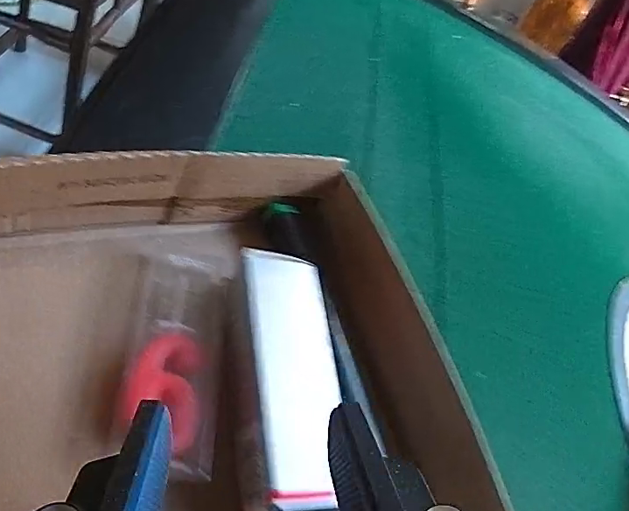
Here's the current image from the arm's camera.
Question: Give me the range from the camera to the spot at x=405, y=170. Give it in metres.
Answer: 0.338 m

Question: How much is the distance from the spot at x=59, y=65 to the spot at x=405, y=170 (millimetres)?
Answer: 1349 mm

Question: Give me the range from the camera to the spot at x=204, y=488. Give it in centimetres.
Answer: 16.7 cm

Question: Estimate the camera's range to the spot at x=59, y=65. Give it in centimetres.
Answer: 134.0 cm

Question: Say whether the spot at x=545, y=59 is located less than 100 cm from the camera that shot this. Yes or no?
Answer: yes

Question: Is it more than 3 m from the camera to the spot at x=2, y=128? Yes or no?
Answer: no

